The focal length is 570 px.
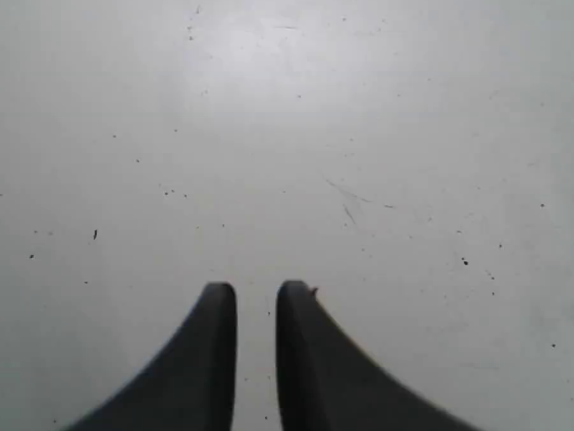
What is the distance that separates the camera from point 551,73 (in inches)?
10.62

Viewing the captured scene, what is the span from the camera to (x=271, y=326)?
0.247 metres

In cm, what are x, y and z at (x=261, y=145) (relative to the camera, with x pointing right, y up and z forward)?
(-1.2, 3.2, 25.9)

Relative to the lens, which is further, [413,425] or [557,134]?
[557,134]

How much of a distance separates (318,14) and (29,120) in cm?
14.4

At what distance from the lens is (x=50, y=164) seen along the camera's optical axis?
0.832ft

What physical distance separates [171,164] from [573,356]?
0.189 metres

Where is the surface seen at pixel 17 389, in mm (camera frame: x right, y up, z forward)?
(-113, -73, 239)

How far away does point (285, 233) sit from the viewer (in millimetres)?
254

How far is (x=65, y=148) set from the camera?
0.255 m

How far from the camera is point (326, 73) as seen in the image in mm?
266

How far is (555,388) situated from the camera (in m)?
0.249

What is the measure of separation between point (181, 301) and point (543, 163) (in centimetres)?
17.1

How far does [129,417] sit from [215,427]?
0.010 metres

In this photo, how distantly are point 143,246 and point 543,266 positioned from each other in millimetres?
173

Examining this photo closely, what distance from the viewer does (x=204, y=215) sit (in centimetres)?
25.3

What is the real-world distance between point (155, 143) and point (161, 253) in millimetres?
50

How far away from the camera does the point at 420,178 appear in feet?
0.853

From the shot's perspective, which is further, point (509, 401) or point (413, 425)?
point (509, 401)

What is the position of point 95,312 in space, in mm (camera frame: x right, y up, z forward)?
(-82, -42, 245)
